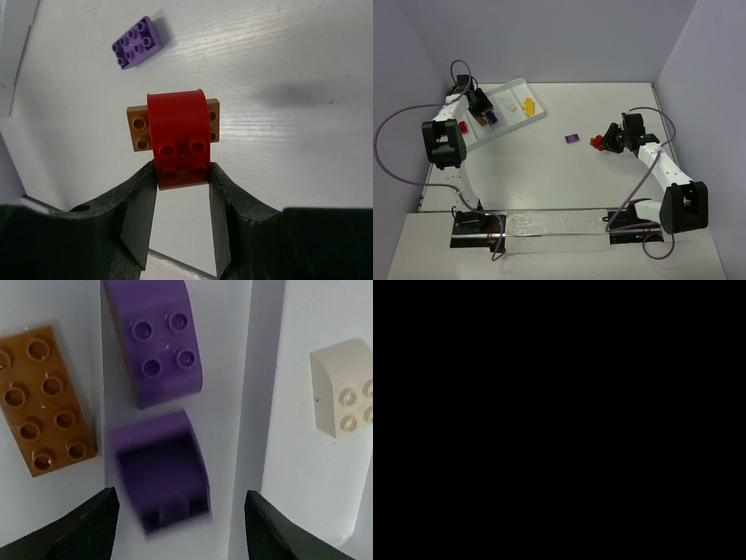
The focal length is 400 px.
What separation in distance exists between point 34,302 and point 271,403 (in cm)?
11.5

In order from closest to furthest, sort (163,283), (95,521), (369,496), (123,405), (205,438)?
(95,521), (163,283), (123,405), (205,438), (369,496)

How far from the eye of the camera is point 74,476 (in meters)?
0.200

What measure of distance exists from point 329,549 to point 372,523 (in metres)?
0.205

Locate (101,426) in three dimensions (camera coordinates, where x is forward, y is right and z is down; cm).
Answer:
(17.5, -3.7, 0.3)

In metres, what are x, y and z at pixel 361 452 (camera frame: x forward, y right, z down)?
(0.256, 0.116, 0.022)

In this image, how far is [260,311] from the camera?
19.6cm

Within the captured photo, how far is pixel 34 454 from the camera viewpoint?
0.589 ft

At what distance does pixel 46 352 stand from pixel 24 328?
0.046 feet

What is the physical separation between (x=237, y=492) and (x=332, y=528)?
0.294ft

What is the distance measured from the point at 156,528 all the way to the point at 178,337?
0.287 ft

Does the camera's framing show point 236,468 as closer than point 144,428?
No

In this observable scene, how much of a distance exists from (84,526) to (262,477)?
0.390 ft

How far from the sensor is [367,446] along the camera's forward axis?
25.7cm

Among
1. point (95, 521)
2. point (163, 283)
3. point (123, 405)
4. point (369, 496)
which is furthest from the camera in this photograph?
point (369, 496)

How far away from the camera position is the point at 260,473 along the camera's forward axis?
0.207 meters

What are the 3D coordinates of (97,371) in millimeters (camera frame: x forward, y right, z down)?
(170, -38, -20)

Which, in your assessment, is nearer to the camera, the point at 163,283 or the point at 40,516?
the point at 163,283

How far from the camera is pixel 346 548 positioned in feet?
0.916

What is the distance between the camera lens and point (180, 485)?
17.4cm

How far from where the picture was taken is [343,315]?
21.6cm

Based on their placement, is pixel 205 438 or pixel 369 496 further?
pixel 369 496

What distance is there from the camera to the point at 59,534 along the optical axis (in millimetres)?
97
